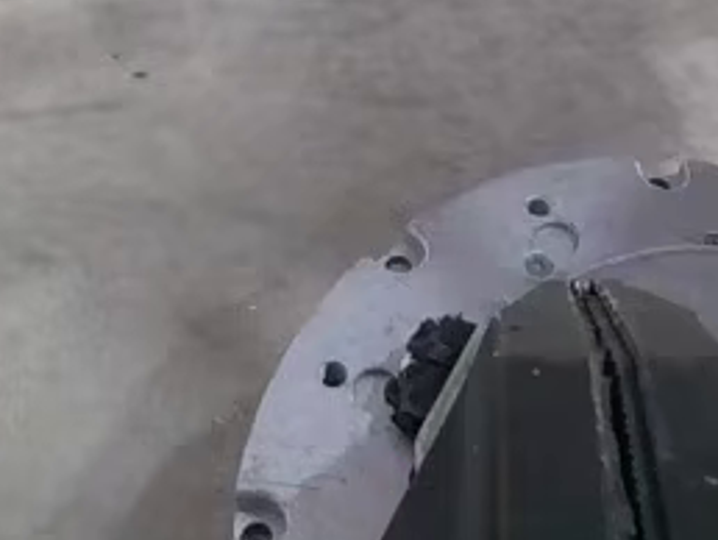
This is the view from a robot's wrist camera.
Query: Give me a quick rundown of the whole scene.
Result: A pale metal ring or flange with several holes and edge notches fills the lower right, with a dark panel inside it that has a ragged dark slit running down it. A lumpy black piece sits against the panel's left edge. The rest is a blurry, mottled grey-brown surface with a couple of small dark specks at upper left.
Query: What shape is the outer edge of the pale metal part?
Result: Curved, like a circular arc
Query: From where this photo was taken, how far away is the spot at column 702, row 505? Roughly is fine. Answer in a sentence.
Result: The spot at column 702, row 505 appears at a camera distance of 6 cm.
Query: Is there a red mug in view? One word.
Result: No
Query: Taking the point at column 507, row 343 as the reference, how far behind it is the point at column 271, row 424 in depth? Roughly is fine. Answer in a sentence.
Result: Behind the point at column 507, row 343, at a greater camera distance, sits the point at column 271, row 424, by 3 cm.
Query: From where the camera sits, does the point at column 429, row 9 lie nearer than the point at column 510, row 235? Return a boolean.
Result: False
